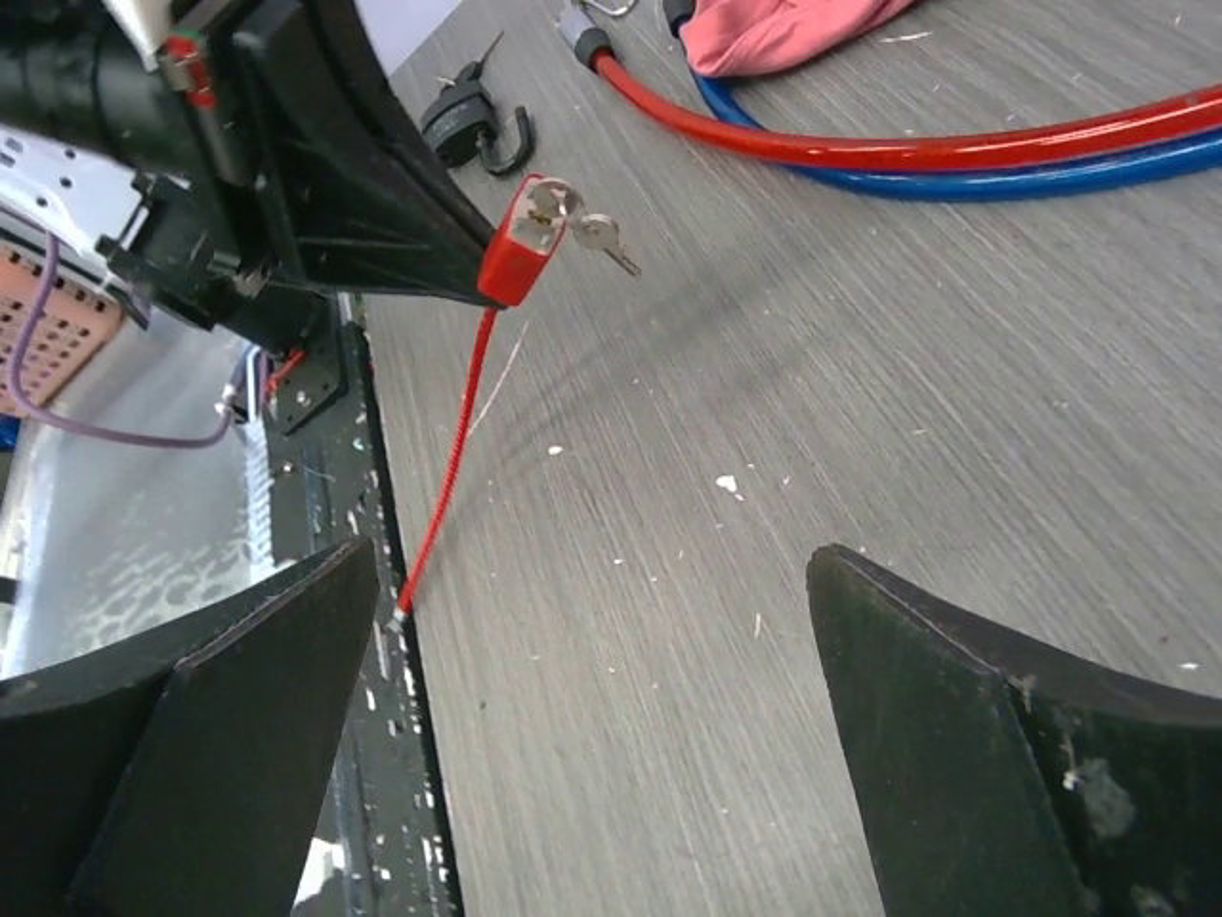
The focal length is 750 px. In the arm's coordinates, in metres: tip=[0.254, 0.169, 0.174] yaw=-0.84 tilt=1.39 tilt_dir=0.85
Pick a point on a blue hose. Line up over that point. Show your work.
Blue hose: at (1190, 153)
Where the gripper would land: (832, 695)
Gap right in the image ≈ 0.157 m
Gap up in the image ≈ 0.168 m
Image right, in the arm's axes = (cos(yaw), sin(yaw)) = (cos(-0.84), sin(-0.84)) = (0.667, -0.745)
Image up, in the arm's axes = (-sin(yaw), cos(yaw)) = (0.745, 0.667)
Move = gap right × image right + gap up × image up = 0.157 × (0.667, -0.745) + 0.168 × (0.745, 0.667) = (0.230, -0.005) m
Goal = tip + move = (0.254, 0.169) + (0.230, -0.005) = (0.484, 0.164) m
Distance to move = √(0.230² + (-0.005)²) = 0.230 m
Lined up to begin with (within 0.02 m)? 0.230 ≥ 0.02, so no
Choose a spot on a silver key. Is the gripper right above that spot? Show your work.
Silver key: at (596, 230)
Where the gripper would land: (832, 695)
Gap right in the image ≈ -0.023 m
Gap up in the image ≈ 0.133 m
Image right, in the arm's axes = (cos(yaw), sin(yaw)) = (cos(-0.84), sin(-0.84)) = (0.667, -0.745)
Image up, in the arm's axes = (-sin(yaw), cos(yaw)) = (0.745, 0.667)
Move = gap right × image right + gap up × image up = -0.023 × (0.667, -0.745) + 0.133 × (0.745, 0.667) = (0.084, 0.106) m
Goal = tip + move = (0.254, 0.169) + (0.084, 0.106) = (0.338, 0.275) m
Distance to move = √(0.084² + 0.106²) = 0.135 m
Lined up (within 0.02 m)? 0.135 ≥ 0.02, so no
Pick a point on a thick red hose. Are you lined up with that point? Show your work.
Thick red hose: at (898, 151)
Where the gripper would land: (832, 695)
Gap right in the image ≈ 0.068 m
Gap up in the image ≈ 0.213 m
Image right, in the arm's axes = (cos(yaw), sin(yaw)) = (cos(-0.84), sin(-0.84)) = (0.667, -0.745)
Image up, in the arm's axes = (-sin(yaw), cos(yaw)) = (0.745, 0.667)
Move = gap right × image right + gap up × image up = 0.068 × (0.667, -0.745) + 0.213 × (0.745, 0.667) = (0.204, 0.091) m
Goal = tip + move = (0.254, 0.169) + (0.204, 0.091) = (0.458, 0.260) m
Distance to move = √(0.204² + 0.091²) = 0.223 m
Lined up (within 0.02 m)? 0.223 ≥ 0.02, so no
